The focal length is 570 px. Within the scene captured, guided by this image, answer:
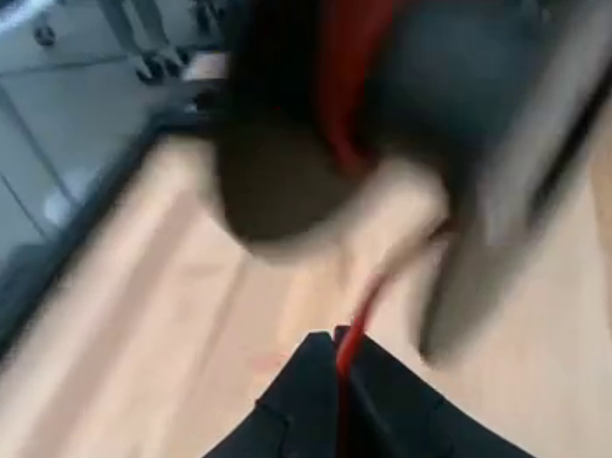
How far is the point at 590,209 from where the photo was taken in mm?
346

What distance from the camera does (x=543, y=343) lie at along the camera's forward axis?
0.939ft

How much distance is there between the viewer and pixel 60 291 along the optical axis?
40.8 cm

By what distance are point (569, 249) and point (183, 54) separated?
8.091 feet

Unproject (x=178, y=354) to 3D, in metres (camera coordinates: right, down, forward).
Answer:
(-0.077, 0.076, 0.336)

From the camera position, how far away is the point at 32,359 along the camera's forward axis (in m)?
0.361

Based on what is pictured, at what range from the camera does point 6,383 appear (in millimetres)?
350

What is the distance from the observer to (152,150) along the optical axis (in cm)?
52.4

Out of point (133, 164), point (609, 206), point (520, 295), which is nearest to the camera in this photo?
point (520, 295)

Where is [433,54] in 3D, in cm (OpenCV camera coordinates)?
(1.6, -2.2, 7.4)

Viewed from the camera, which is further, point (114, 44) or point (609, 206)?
point (114, 44)

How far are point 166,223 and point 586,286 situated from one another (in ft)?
0.962

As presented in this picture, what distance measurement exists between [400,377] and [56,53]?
139.86 inches

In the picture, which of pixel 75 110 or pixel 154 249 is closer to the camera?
pixel 154 249

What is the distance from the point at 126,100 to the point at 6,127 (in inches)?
24.35

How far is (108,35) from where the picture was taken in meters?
3.144

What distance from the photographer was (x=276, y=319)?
1.112ft

